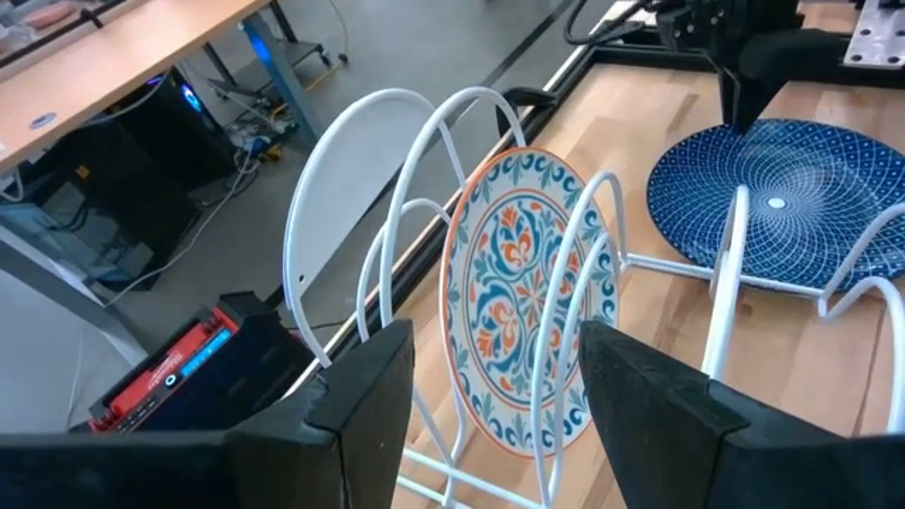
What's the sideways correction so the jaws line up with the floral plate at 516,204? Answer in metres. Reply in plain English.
The left/right displacement of the floral plate at 516,204 relative to the tool tip is 0.028 m to the right.
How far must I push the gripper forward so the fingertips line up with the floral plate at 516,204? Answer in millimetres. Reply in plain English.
The gripper's remaining advance to be level with the floral plate at 516,204 is 191 mm.
